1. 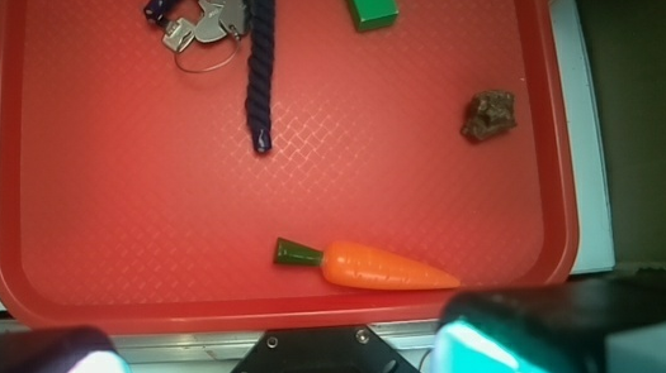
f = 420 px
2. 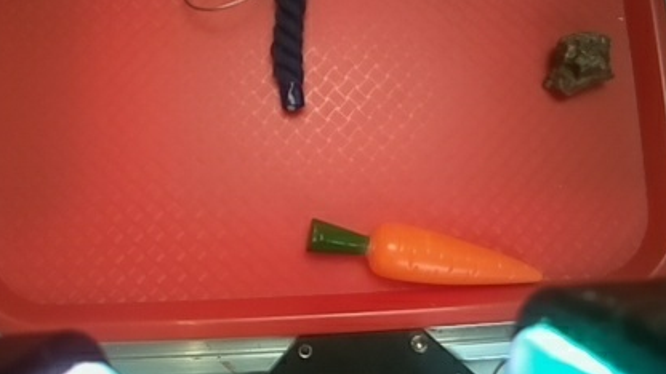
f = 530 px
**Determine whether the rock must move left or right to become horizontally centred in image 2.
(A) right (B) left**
B

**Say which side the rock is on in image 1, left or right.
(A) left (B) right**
B

